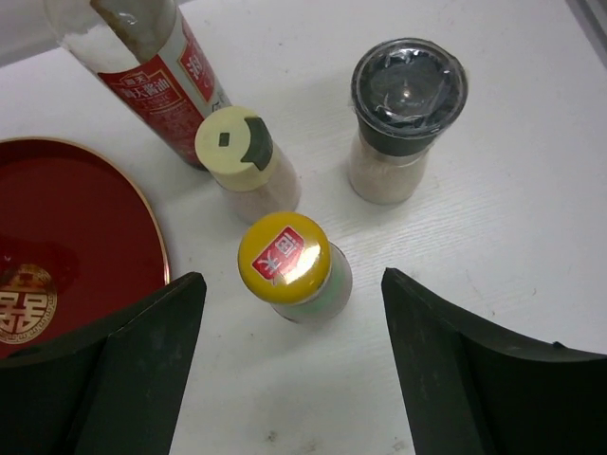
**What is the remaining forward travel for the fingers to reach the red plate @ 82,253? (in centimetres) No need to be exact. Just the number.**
12

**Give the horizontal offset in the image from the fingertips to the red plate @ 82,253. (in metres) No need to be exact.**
0.20 left

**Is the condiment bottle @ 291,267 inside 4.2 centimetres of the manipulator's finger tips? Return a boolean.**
True

